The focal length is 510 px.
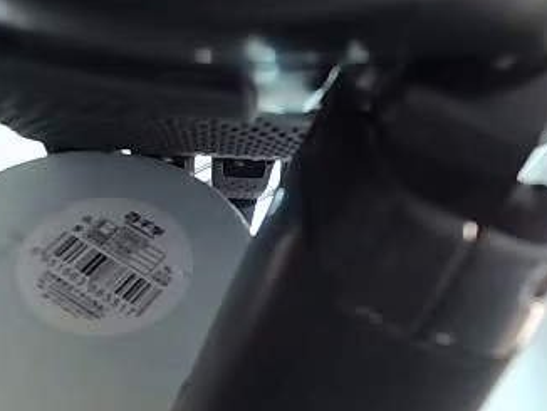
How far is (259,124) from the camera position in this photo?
3.04 inches

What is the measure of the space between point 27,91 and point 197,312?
0.05 meters

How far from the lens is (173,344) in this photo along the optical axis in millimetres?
86

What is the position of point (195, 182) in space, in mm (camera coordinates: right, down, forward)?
(-16, -5, 105)

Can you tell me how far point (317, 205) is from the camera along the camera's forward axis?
0.05 m

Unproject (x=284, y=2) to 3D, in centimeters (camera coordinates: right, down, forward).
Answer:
(0.1, -1.8, 4.9)

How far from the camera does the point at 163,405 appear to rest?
0.08m

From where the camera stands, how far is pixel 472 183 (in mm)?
53

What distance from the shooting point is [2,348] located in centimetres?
8.3

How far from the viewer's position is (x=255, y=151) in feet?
0.29

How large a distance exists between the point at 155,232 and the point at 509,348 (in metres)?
0.07

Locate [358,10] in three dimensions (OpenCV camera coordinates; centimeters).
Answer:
(0.8, -1.7, 4.9)

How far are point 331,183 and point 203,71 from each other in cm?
1.8

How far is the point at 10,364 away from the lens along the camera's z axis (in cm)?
8.1

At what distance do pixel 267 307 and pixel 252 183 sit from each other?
61mm

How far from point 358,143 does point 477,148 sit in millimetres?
12

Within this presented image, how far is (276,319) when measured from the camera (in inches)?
2.16

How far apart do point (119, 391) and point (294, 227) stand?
0.153 feet
